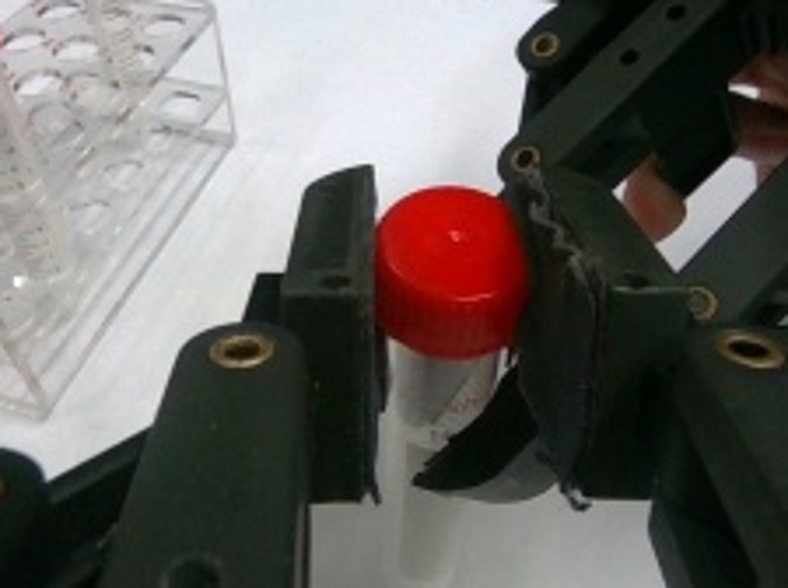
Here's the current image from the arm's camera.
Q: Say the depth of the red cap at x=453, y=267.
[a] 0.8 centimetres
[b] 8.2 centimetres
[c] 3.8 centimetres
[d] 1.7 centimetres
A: [b] 8.2 centimetres
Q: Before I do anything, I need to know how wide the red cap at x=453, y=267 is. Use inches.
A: 0.6 inches
